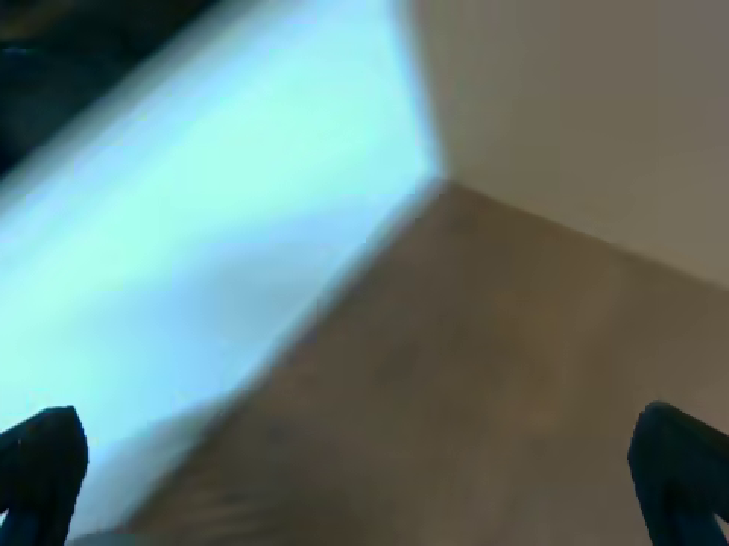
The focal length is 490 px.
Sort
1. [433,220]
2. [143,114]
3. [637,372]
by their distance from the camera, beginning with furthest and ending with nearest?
1. [433,220]
2. [637,372]
3. [143,114]

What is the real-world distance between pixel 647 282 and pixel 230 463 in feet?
1.921

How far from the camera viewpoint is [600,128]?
0.537 meters

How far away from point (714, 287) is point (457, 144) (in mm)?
381

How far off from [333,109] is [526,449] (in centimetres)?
44.5

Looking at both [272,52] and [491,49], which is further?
[491,49]

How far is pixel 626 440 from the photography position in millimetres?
523

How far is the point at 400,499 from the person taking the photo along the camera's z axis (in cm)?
55.7

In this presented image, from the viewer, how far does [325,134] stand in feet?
1.913

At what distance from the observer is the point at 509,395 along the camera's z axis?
589mm

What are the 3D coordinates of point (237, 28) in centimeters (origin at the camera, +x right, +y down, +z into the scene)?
(-12.5, -24.3, 48.4)

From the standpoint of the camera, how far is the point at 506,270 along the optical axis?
0.694m

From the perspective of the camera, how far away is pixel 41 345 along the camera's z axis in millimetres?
454

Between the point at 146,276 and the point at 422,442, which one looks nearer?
the point at 146,276

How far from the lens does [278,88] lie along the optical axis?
1.685 feet

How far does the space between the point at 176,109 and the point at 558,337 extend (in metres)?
0.504

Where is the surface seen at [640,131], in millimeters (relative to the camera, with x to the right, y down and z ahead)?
(285, -146, 506)

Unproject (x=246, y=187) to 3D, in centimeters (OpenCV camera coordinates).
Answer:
(-12.8, -9.4, 53.7)

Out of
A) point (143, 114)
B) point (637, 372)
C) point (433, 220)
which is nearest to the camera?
point (143, 114)

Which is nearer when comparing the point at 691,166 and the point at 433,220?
the point at 691,166

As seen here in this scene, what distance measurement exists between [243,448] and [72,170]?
0.408 metres

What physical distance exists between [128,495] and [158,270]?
1.026 ft

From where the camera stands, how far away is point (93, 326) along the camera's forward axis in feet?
1.579
